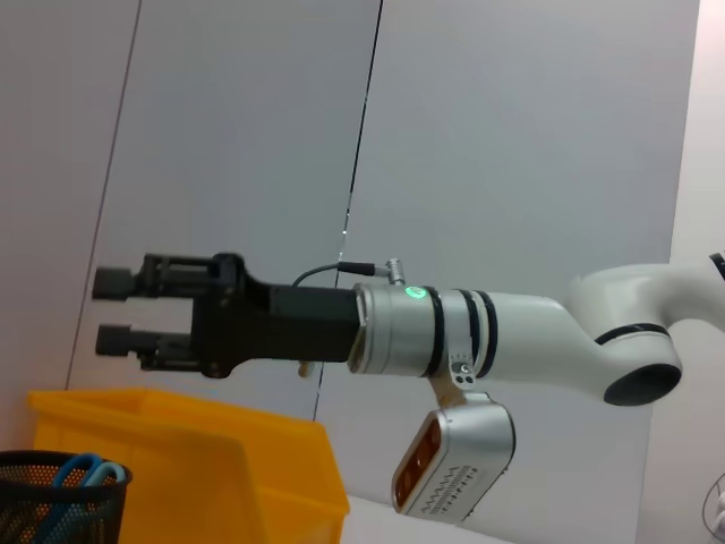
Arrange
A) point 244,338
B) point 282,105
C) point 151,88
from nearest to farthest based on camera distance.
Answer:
1. point 244,338
2. point 151,88
3. point 282,105

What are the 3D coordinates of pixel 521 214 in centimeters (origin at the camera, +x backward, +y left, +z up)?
(-85.4, -20.6, 7.4)

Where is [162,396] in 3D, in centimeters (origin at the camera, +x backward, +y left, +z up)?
(-63.8, 17.7, -11.2)

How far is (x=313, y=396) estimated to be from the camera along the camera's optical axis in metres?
0.933

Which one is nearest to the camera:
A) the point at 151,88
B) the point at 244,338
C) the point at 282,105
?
the point at 244,338

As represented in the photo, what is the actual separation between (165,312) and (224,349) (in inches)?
11.22

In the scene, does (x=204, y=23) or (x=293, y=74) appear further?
(x=293, y=74)

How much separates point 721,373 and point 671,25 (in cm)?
170.9

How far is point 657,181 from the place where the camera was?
2.612 feet

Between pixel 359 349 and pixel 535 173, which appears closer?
pixel 359 349

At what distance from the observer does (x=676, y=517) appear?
220.2 cm

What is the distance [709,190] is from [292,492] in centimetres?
217.7

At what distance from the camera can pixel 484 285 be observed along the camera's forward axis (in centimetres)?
86.2

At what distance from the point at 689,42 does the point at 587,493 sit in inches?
20.87

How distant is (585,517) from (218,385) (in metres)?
0.435

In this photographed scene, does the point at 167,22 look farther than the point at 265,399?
No

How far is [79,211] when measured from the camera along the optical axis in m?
0.564

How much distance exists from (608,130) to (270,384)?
1.664 feet

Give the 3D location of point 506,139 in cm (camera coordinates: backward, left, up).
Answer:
(-87.6, -19.2, 17.1)

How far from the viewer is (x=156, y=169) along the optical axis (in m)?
0.635

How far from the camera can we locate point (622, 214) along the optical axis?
806mm

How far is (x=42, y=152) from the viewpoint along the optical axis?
52.7 cm

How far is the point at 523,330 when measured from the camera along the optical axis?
1.386 feet
